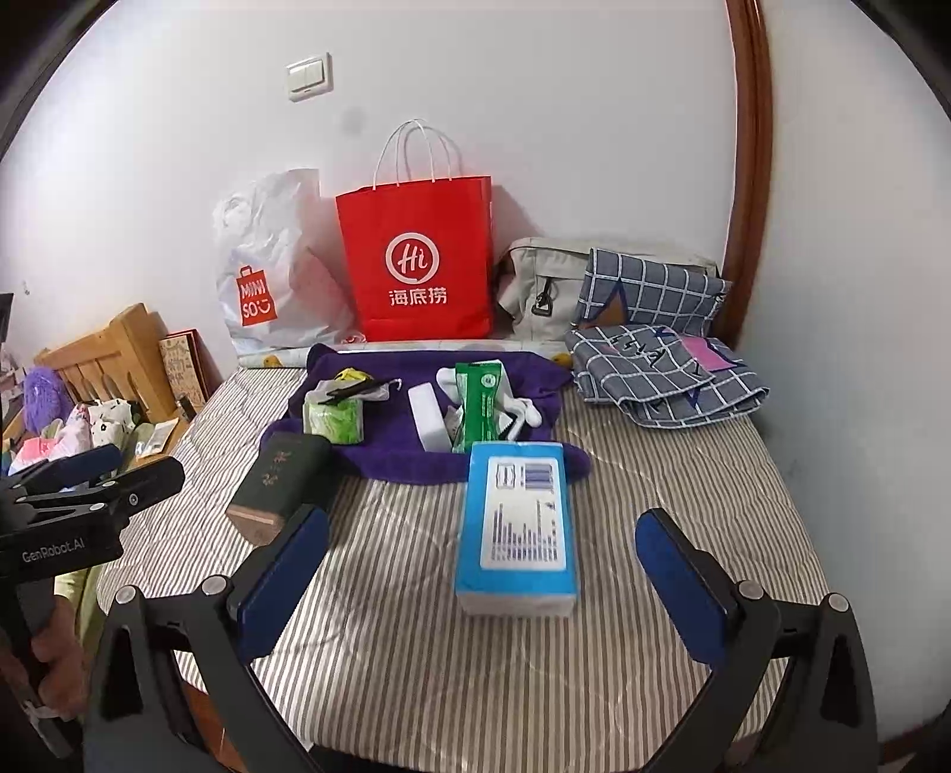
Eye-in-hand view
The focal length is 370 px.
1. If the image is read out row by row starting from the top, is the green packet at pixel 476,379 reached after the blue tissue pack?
No.
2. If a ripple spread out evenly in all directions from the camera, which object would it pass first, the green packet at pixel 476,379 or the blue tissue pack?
The blue tissue pack.
